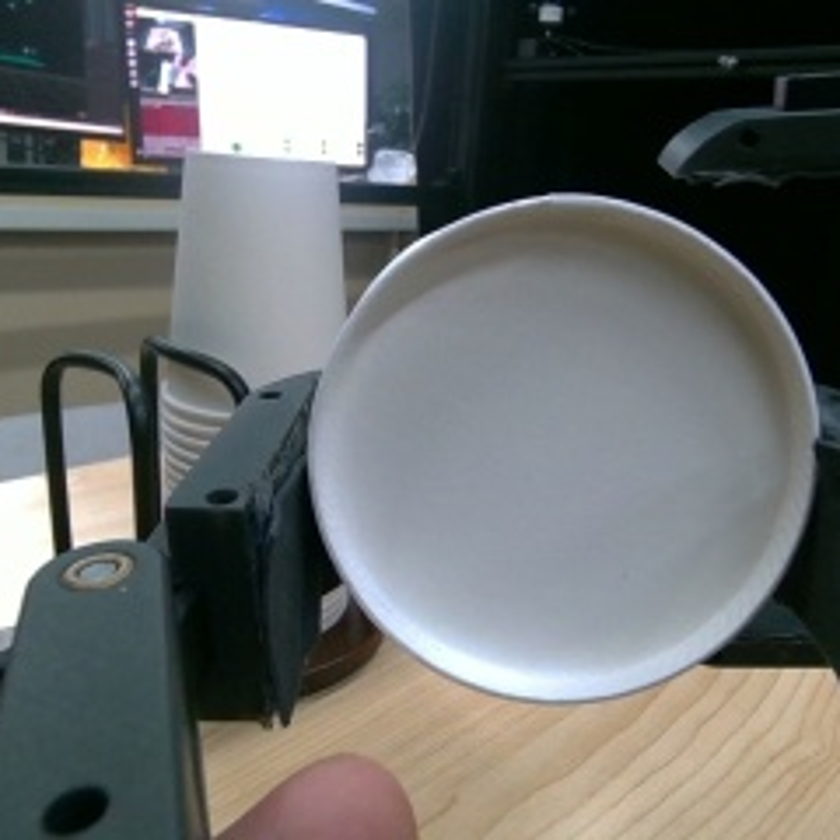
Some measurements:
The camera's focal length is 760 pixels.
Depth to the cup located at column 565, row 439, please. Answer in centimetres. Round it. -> Close to 9 centimetres.
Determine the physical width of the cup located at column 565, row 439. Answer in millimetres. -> It measures about 58 millimetres.
